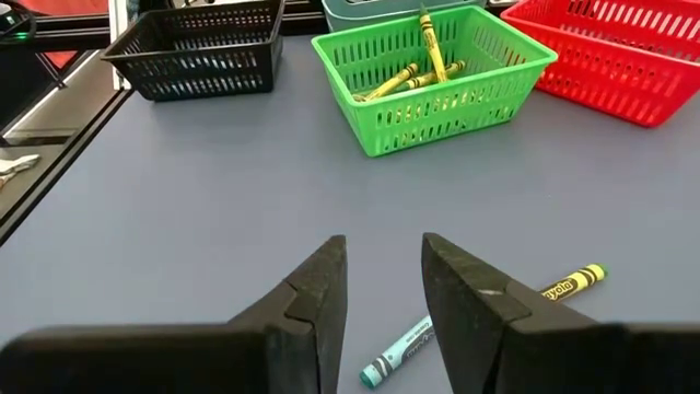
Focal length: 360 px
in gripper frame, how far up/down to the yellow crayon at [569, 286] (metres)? down by 0.05
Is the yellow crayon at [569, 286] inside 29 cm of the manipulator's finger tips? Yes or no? Yes.
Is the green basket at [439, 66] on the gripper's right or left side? right
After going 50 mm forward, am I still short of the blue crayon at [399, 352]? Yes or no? No.
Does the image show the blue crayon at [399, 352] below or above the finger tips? Below.
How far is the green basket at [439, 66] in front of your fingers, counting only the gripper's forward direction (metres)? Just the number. 0.22
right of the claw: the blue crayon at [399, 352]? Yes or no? Yes.
